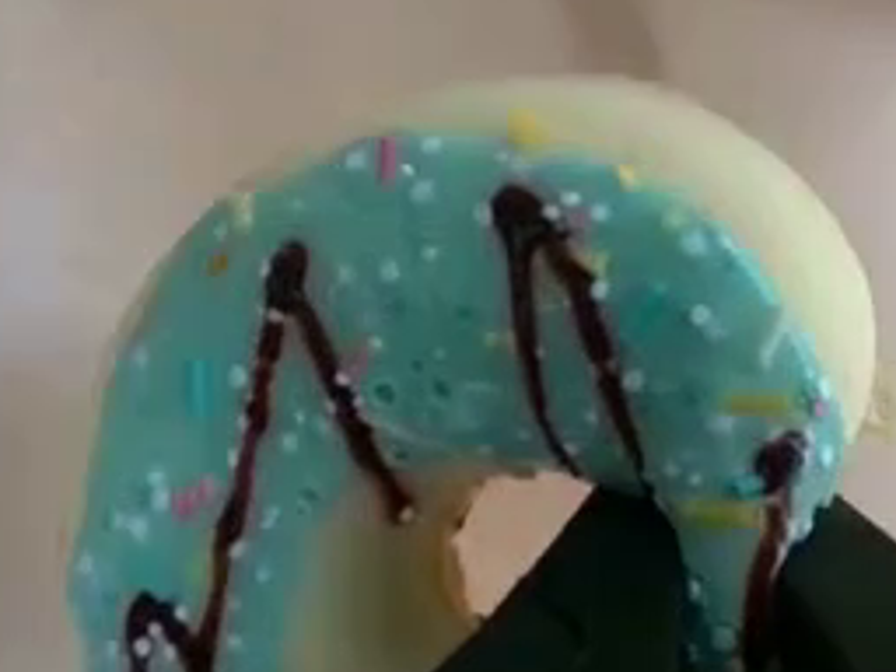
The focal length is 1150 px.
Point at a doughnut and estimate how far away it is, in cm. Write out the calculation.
Location: (544, 285)
Endpoints: (104, 393), (856, 433)
Size in pixels = √((856 − 104)² + (433 − 393)²) = 753 px
True size ≈ 5.8 cm
Distance from the camera = focal length × true size ÷ size in pixels = 1150 × 5.8 ÷ 753 = 8.9 cm
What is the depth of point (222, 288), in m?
0.09
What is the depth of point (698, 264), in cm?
7.9
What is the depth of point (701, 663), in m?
0.08
